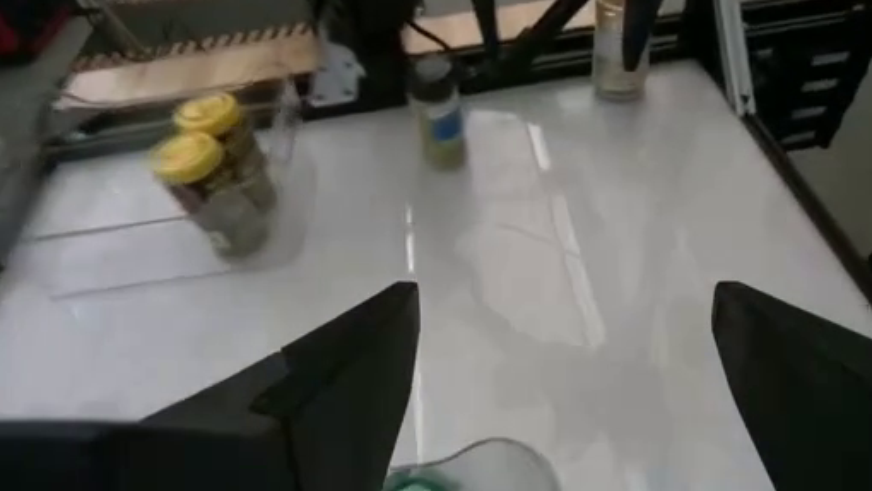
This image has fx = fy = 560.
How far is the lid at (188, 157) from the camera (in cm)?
40.0
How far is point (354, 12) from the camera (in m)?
0.523
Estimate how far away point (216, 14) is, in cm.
238.3
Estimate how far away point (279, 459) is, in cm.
5.7
